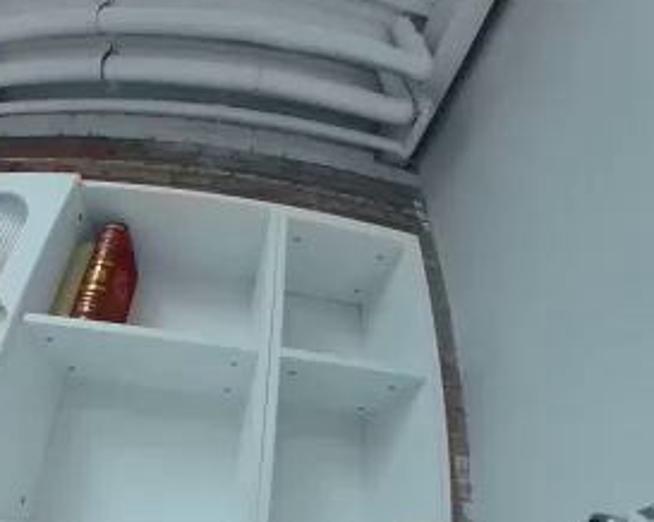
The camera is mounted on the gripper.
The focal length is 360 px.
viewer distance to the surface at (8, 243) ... 49.8 cm.
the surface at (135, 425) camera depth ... 59.0 cm.
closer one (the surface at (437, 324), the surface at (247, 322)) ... The surface at (247, 322).
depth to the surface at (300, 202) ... 128.0 cm.
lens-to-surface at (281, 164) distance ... 138.1 cm.
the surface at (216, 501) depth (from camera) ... 55.1 cm.
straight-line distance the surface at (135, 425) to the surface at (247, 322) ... 35.1 cm.
